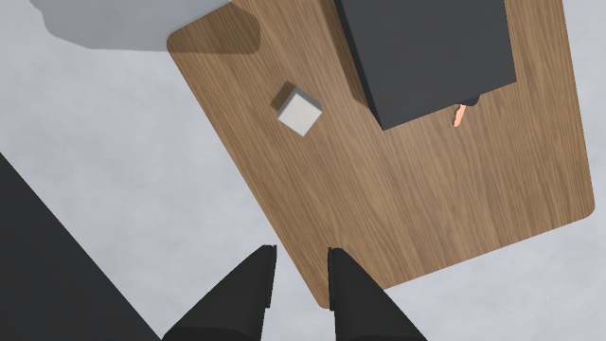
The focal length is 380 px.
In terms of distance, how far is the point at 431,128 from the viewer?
0.41 metres

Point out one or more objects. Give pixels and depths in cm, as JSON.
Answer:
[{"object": "box", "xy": [426, 53], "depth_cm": 30.4}, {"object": "block", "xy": [299, 112], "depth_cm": 36.3}]

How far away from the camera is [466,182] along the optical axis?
1.418ft

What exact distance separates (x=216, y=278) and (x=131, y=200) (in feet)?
0.48

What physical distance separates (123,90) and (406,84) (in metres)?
0.28

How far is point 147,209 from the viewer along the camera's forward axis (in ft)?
1.46

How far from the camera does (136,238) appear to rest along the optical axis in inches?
18.19

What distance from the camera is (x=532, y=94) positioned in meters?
0.39

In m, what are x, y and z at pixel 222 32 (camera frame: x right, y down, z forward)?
(-0.078, -0.132, 0.362)

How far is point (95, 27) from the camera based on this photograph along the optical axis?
14.24 inches

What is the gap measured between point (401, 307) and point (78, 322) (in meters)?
1.32

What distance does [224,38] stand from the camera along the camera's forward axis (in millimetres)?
365

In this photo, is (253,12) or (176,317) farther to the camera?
(176,317)

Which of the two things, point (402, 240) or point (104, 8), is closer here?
point (104, 8)

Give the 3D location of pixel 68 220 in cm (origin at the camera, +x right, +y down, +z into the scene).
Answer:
(-28.0, 5.9, 45.0)

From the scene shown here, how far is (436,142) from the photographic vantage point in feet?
1.35

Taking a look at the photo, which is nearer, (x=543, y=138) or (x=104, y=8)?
(x=104, y=8)

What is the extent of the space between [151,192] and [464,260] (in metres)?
0.39
